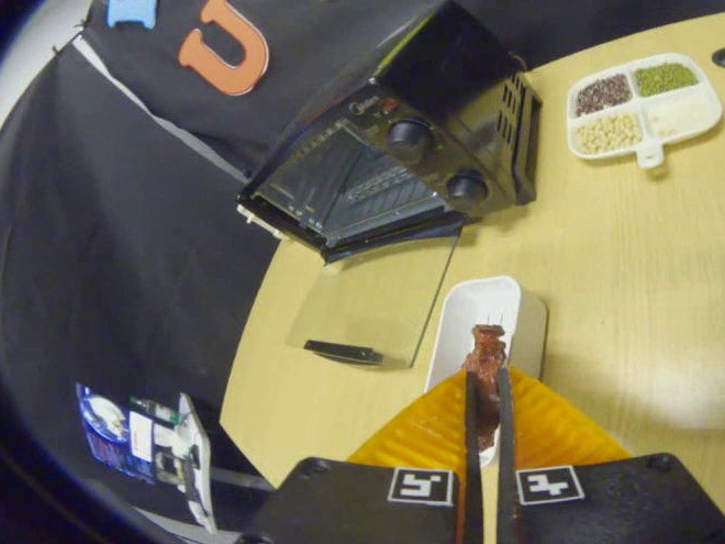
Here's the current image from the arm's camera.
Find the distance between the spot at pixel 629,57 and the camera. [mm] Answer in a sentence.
The spot at pixel 629,57 has a depth from the camera of 274 mm.

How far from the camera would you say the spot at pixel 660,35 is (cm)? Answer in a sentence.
In camera coordinates, the spot at pixel 660,35 has a depth of 24.0 cm.

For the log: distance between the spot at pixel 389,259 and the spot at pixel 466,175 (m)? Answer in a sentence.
As the crow flies, the spot at pixel 389,259 to the spot at pixel 466,175 is 0.210 m.

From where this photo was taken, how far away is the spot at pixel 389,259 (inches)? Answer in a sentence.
From the viewpoint of this photo, the spot at pixel 389,259 is 18.4 in away.

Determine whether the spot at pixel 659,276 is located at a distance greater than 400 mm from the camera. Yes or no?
no

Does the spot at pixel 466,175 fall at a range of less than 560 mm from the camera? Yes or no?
yes

